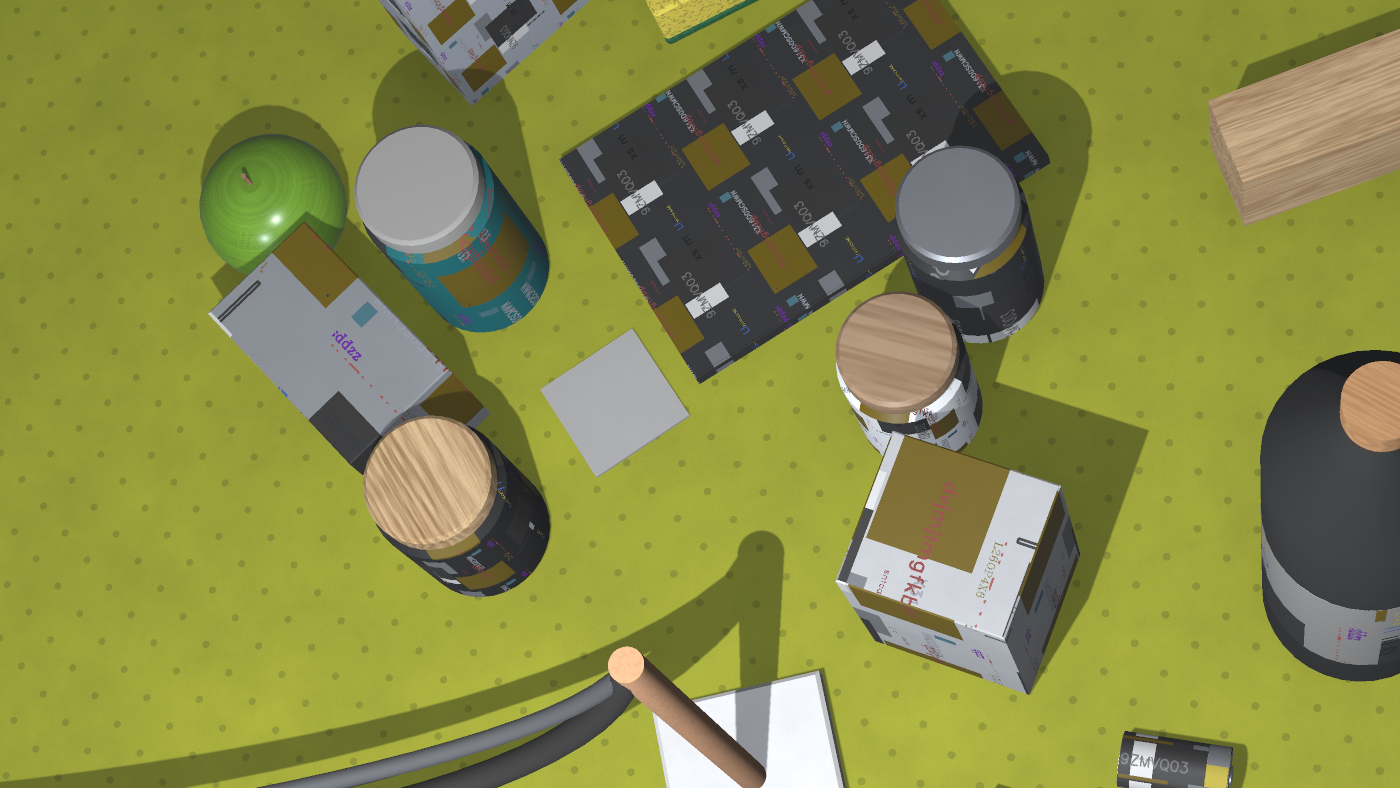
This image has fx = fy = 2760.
distance from camera to the box at x=961, y=561 (centimetres)? Return JSON.

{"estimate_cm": 120}

distance from camera to the battery at x=1172, y=763 (centimetres)? Return JSON.

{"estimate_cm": 126}

distance from camera to the tile at x=614, y=403 (centimetres)? Return JSON.

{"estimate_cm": 139}

distance from camera to the book at x=788, y=167 (centimetres)? Return JSON.

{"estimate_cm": 140}

distance from camera to pixel x=143, y=241 (centimetres)? Return JSON.

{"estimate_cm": 147}

distance from camera to pixel x=935, y=617 (centimetres)? Return JSON.

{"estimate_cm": 120}

